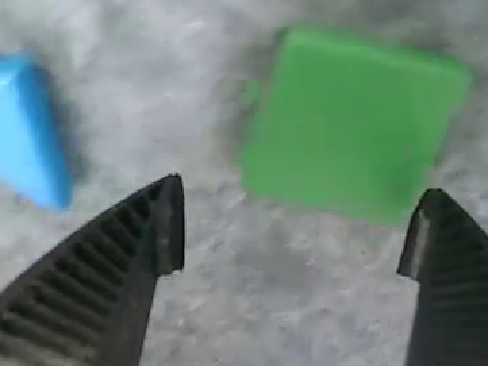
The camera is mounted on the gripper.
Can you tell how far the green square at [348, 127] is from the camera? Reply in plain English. Looking through the camera, the green square at [348, 127] is about 11.7 cm away.
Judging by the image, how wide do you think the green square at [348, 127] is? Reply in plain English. The estimated width of the green square at [348, 127] is 3.5 cm.
